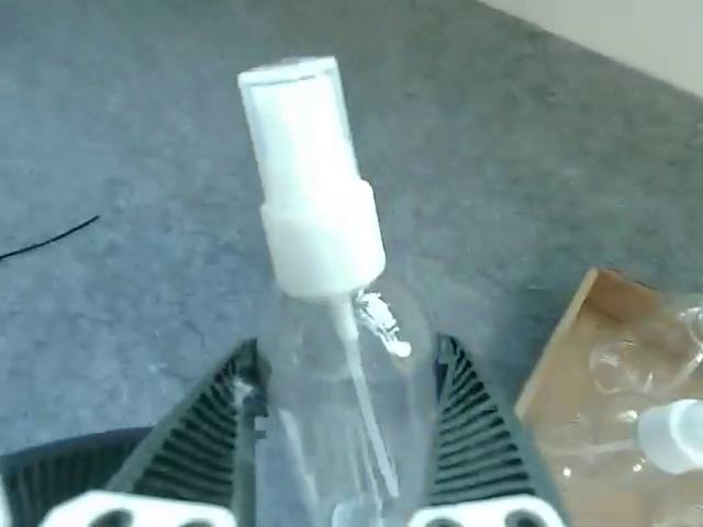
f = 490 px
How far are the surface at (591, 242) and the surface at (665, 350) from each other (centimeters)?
7.9 cm
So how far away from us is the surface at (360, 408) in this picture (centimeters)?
11.8 cm
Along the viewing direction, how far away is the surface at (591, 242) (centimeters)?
32.6 cm
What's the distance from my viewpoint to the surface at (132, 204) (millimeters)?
364 mm
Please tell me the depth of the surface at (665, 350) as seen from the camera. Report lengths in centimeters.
29.2 cm
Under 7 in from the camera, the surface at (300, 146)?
yes
